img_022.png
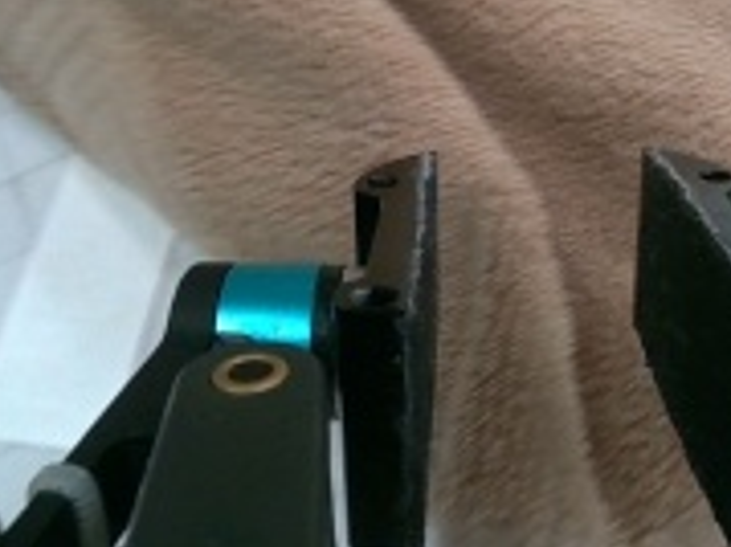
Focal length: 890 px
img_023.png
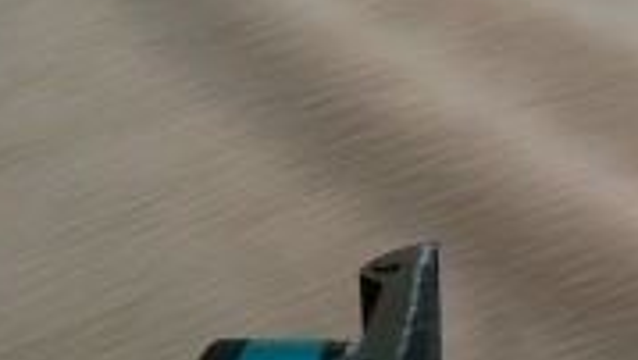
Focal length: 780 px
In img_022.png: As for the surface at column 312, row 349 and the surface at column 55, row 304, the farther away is the surface at column 55, row 304.
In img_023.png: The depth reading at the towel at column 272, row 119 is 211mm.
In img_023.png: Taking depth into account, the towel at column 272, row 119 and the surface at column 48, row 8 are 90mm apart.
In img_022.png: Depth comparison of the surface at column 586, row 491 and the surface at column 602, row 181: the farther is the surface at column 602, row 181.
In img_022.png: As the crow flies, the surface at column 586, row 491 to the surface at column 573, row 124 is 67mm.
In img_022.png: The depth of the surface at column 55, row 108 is 195mm.
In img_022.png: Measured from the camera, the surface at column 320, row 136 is 143mm away.
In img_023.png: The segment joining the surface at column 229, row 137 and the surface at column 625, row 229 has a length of 103mm.
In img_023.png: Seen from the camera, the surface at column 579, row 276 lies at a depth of 162mm.
